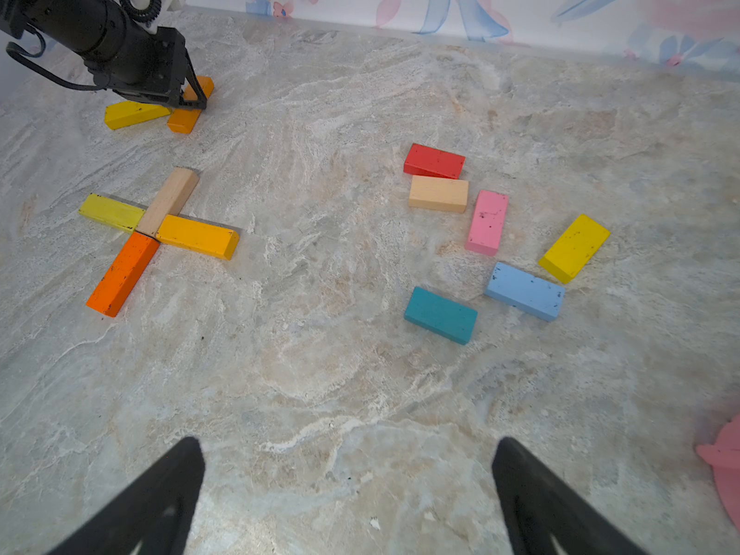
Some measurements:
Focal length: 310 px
What's the depth of the bare table located at (360, 375) in this frame? 285 millimeters or so.
What distance separates pixel (142, 85) from the camera? 327 millimeters, roughly.
What's the camera's distance to pixel (485, 326)? The camera is 297 millimeters from pixel (485, 326).
